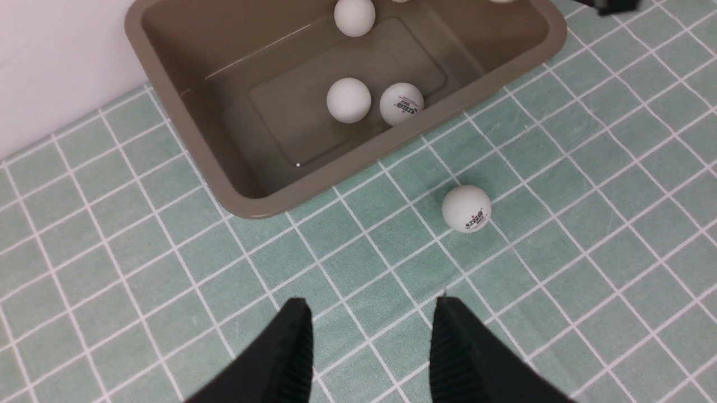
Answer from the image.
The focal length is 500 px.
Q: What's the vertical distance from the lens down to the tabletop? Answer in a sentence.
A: The camera is at 41.6 cm.
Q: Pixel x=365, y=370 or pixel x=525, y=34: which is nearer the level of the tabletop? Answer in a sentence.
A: Pixel x=365, y=370 is lower.
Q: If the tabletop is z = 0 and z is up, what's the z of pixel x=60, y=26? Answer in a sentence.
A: Its height is 9.8 cm.
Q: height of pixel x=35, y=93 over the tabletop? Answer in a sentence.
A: Its height is 4.8 cm.
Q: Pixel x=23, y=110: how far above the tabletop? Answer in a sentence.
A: It's 3.8 cm up.
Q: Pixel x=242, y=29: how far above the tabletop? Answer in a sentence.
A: Its height is 3.2 cm.
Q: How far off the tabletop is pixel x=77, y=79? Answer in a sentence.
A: It's 4.1 cm up.
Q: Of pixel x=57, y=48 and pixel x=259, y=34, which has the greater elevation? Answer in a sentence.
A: It's pixel x=57, y=48.
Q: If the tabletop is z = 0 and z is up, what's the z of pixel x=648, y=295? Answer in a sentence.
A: It's 0.0 cm up.
